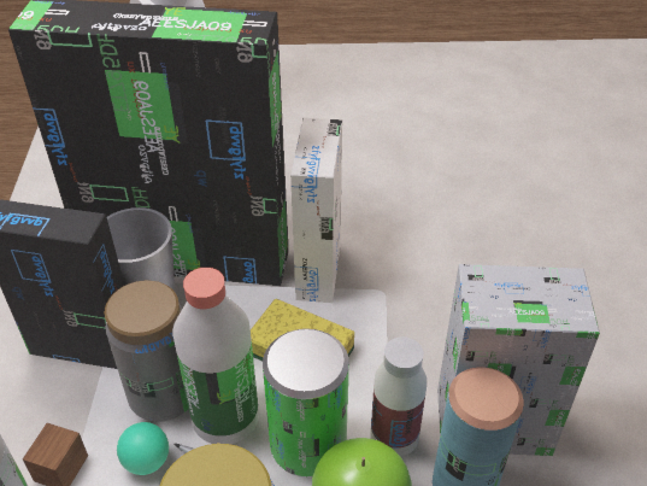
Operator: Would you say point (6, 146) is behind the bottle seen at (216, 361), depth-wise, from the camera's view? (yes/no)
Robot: Yes
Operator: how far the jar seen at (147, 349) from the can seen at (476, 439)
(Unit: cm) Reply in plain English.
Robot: Best guess: 26.3cm.
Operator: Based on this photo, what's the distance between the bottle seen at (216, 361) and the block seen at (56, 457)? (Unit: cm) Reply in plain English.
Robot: Straight line: 16.2cm.
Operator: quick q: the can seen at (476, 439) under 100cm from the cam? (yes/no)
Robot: Yes
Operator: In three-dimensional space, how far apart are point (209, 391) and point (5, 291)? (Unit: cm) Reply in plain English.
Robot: Around 21.1cm.
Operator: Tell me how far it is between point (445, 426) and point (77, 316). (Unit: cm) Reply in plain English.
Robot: approx 33.3cm
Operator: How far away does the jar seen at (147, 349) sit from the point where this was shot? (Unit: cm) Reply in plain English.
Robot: Somewhere near 62.9cm.
